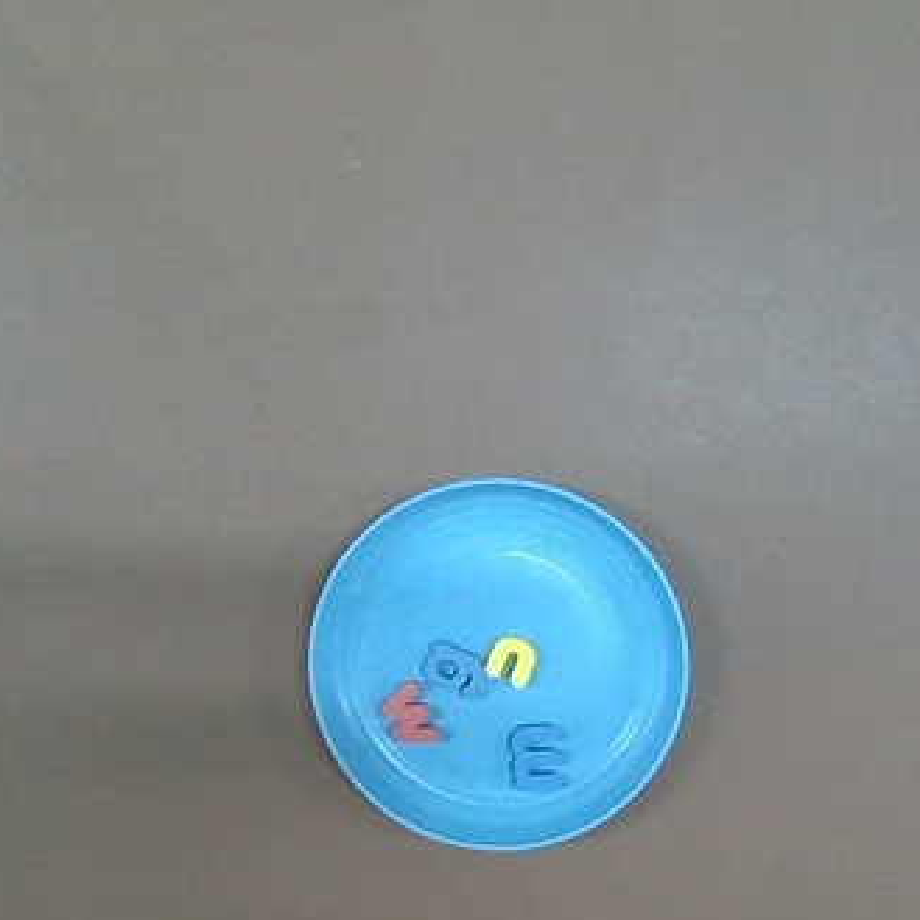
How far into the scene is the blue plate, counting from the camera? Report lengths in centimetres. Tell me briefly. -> I'd estimate 58.0cm.
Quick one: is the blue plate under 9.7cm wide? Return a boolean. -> false
